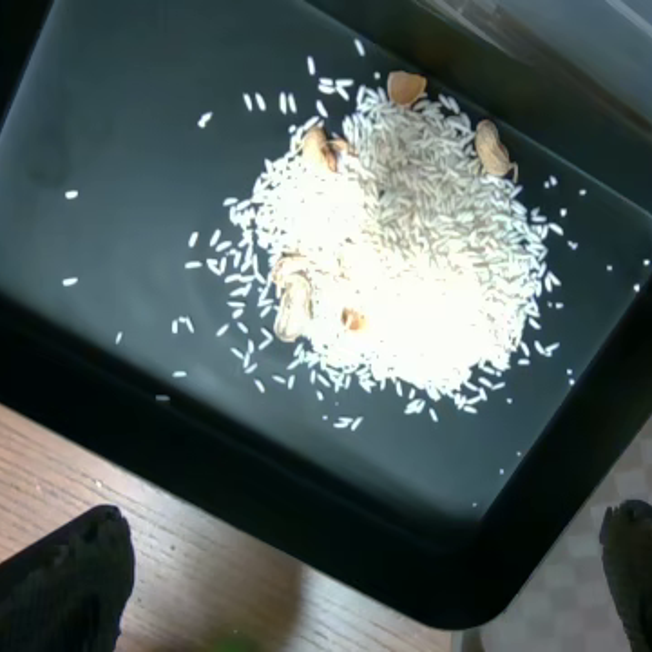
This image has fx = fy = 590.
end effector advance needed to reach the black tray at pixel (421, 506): 12.5 centimetres
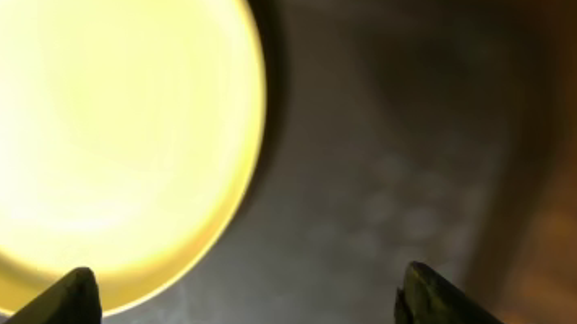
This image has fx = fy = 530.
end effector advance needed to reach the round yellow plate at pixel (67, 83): 15.7 centimetres
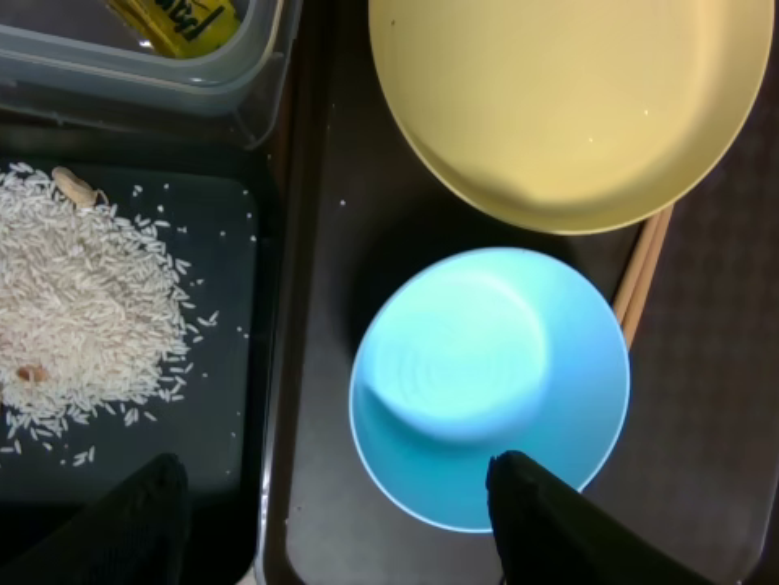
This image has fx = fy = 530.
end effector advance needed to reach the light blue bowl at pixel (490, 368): 14.7 centimetres
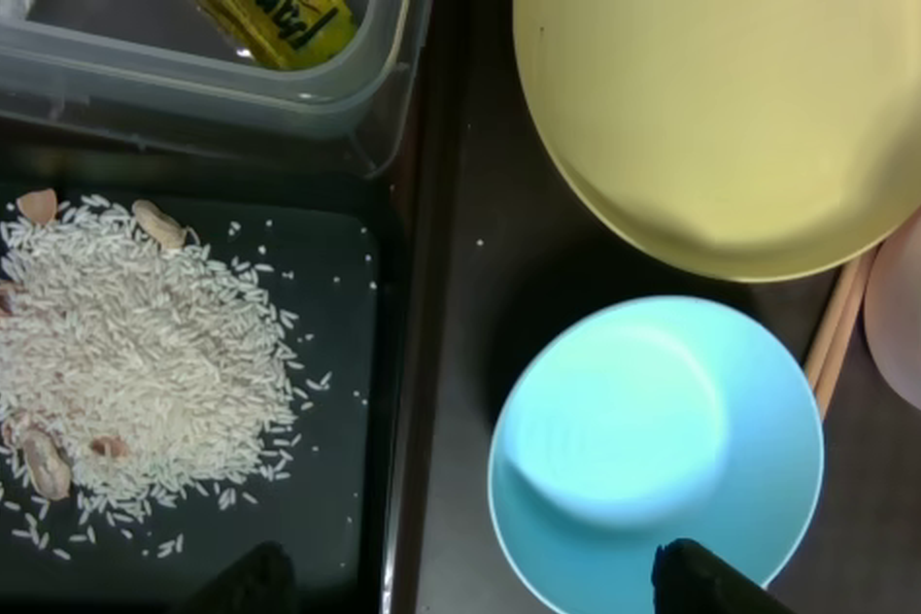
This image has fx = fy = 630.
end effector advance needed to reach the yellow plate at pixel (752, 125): 19.2 centimetres
